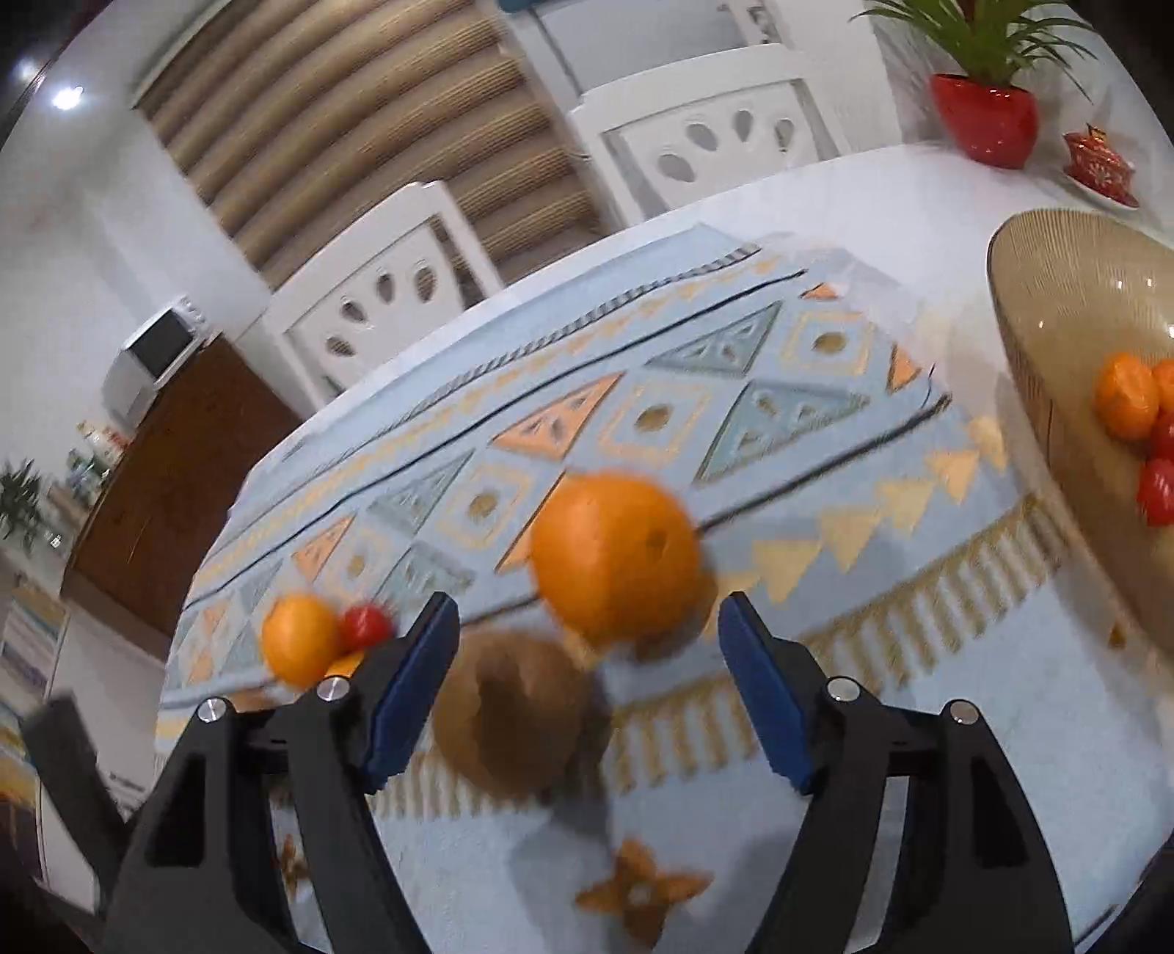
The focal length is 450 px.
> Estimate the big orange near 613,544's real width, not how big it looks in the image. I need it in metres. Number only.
0.054
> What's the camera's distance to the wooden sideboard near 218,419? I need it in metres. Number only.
1.220
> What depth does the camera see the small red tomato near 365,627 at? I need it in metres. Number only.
0.199
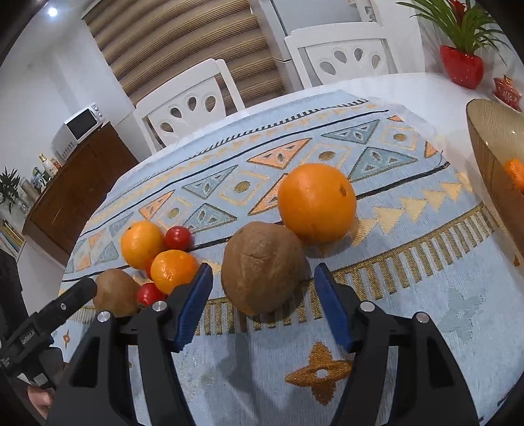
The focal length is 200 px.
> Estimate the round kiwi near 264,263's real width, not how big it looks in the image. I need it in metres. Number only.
0.051
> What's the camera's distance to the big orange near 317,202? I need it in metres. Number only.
0.124
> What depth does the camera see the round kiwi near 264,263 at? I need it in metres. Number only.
0.112
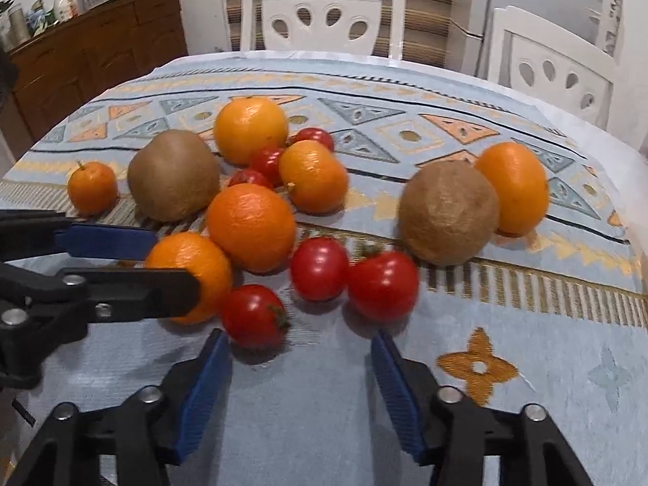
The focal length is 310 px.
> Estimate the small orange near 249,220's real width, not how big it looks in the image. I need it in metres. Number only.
0.045
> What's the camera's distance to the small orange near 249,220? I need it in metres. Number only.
0.135
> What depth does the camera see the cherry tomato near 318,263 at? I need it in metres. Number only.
0.137
